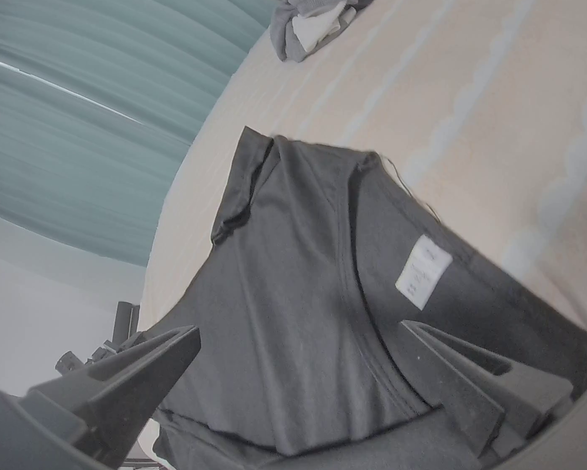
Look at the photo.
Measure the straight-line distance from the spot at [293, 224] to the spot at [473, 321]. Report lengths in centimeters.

roughly 14.8 centimeters

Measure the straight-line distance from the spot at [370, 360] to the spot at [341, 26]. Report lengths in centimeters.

roughly 38.9 centimeters

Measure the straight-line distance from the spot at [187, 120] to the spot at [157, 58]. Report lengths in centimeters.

roughly 50.4 centimeters

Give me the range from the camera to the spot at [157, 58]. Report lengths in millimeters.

roughly 1021 millimeters

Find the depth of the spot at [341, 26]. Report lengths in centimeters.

roughly 22.9 centimeters

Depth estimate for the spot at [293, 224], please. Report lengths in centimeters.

roughly 19.1 centimeters

